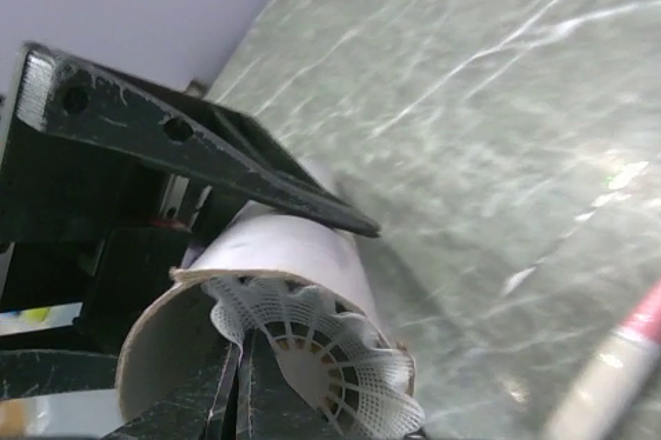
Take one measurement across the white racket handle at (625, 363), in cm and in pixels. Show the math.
Real span: about 3.1 cm
Edges: (600, 346), (650, 380)
Apparent span = sqrt((650 - 600)^2 + (380 - 346)^2) = 60 px
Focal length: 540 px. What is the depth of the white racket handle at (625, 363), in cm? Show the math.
Distance from the camera = focal length * real span / apparent span = 540 * 3.1 / 60 = 27.9 cm
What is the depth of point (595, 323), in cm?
31.6
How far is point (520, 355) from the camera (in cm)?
34.3
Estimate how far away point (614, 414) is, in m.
0.28
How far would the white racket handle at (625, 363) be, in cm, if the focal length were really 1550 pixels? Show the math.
Distance from the camera = focal length * real span / apparent span = 1550 * 3.1 / 60 = 80.1 cm
